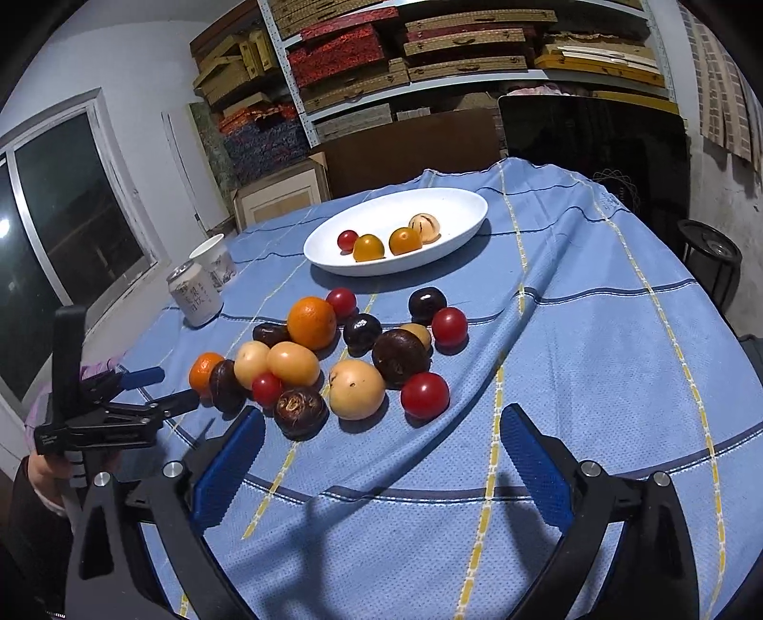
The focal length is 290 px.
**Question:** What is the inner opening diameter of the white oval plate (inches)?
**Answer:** 9.5 inches

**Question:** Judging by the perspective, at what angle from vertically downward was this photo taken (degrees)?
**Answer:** 54°

